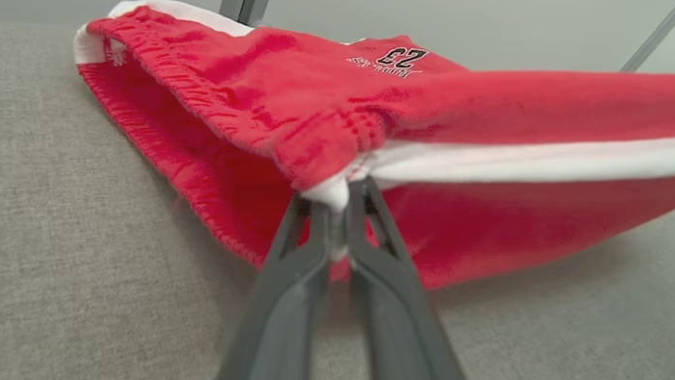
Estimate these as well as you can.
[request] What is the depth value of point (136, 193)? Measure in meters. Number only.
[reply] 0.184
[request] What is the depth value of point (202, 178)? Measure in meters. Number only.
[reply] 0.182
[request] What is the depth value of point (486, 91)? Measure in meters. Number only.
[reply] 0.106
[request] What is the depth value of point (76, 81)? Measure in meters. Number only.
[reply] 0.221
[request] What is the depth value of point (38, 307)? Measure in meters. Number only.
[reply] 0.141
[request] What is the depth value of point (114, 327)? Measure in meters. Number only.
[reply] 0.146
